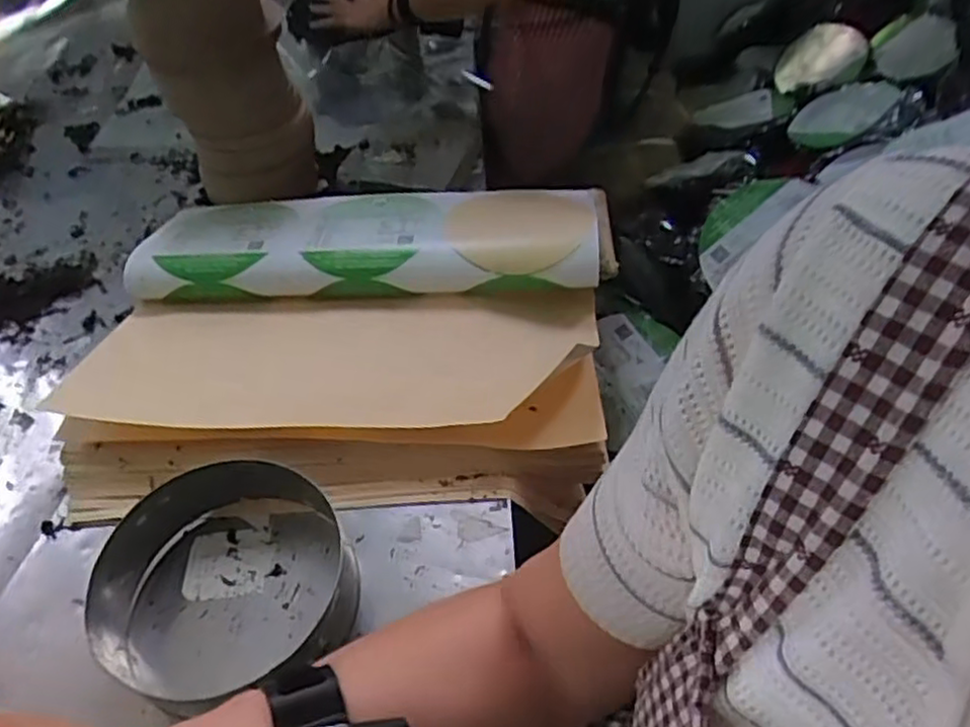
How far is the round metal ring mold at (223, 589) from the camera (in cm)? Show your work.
Endpoints: (88, 646), (341, 527)
True span: about 21.3 cm
Apparent span = sqrt((341 - 88)^2 + (646 - 527)^2) = 280 px
Focal length: about 710 px
Depth = focal length * true span / apparent span = 710 * 21.3 / 280 = 54.0 cm
